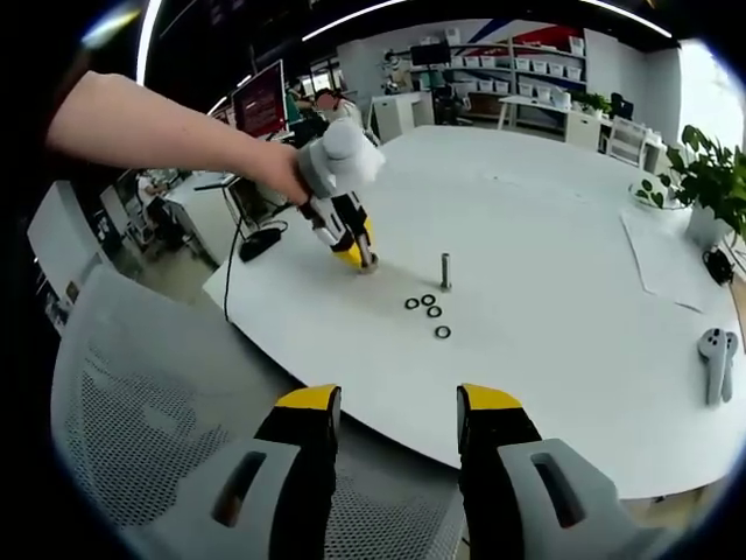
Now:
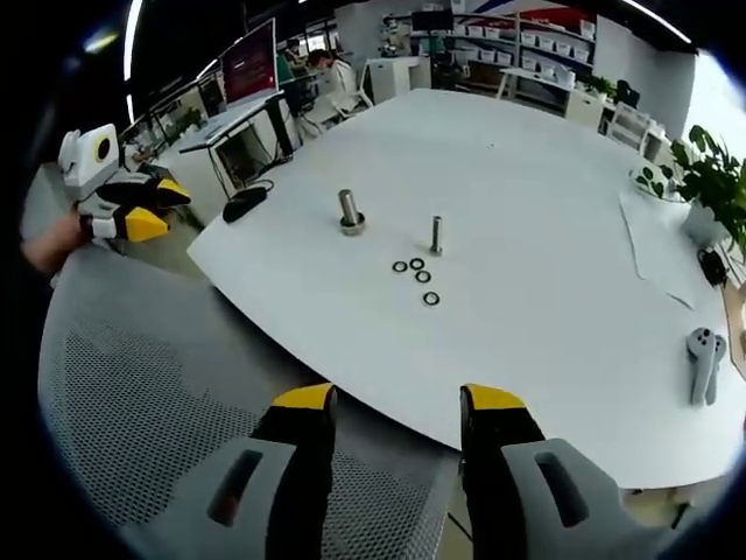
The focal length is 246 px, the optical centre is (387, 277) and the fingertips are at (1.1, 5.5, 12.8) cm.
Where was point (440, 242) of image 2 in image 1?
[449, 278]
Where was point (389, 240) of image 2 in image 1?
[401, 279]
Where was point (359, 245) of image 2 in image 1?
[372, 284]
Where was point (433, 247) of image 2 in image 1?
[443, 284]
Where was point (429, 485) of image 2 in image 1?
[443, 512]
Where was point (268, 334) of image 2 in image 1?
[286, 369]
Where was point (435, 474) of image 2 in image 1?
[449, 501]
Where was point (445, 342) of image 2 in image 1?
[457, 372]
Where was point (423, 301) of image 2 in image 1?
[435, 335]
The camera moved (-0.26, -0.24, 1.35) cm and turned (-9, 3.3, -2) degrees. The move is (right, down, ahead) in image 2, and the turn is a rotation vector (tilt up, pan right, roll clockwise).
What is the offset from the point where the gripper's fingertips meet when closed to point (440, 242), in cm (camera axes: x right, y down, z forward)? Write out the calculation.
Match in image 1: (449, 278)
Lens distortion: small
With the camera's turn undone = (449, 278) rotated by (9, -3.3, 2) degrees = (435, 241)
Disparity in x = 435 - 440 = -5 px, too small to triangulate
Estimated depth: about 30.3 cm
Right of the camera: about 6.6 cm
Down from the camera: about -4.5 cm
From the fingertips = (right, down, depth) - fingertips = (6.6, -4.5, 30.3) - (1.1, 5.5, 12.8) = (5.5, -10.0, 17.5) cm
If I closed now, would that point be between the fingertips? no
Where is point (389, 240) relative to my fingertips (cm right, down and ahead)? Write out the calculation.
Match in image 1: (401, 279)
Lens distortion: small
With the camera's turn undone = (401, 279) rotated by (9, -3.3, 2) degrees = (387, 240)
Disparity in x = 387 - 389 = -2 px, too small to triangulate
Estimated depth: about 34.1 cm
Right of the camera = (x - centre x) * depth / focal length = (389 - 387) * 34.1 / 246 = 0.3 cm
Down from the camera = (y - centre y) * depth / focal length = (240 - 277) * 34.1 / 246 = -5.1 cm
From the fingertips = (right, down, depth) - fingertips = (0.3, -5.1, 34.1) - (1.1, 5.5, 12.8) = (-0.8, -10.6, 21.3) cm
If I closed now, would that point be between the fingertips? no
